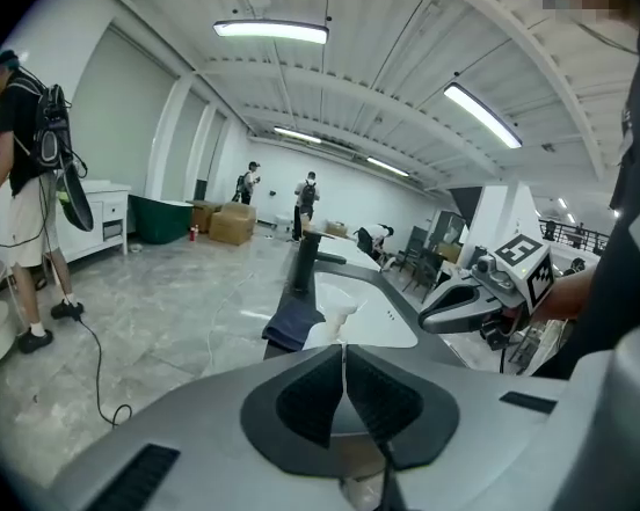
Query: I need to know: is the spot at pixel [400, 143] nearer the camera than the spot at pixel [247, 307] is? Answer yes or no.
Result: No.
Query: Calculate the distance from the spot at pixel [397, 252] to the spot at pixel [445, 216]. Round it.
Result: It's about 1.7 m.
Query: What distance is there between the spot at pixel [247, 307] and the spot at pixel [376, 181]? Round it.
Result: I'd say 4.7 m.
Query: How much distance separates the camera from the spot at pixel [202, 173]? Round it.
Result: 3.6 m or so.
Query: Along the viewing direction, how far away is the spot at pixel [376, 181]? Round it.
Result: Around 4.7 m.
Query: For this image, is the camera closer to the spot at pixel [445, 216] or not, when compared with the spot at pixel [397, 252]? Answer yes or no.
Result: Yes.
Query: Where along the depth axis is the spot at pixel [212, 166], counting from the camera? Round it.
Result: It's about 3.8 m away.
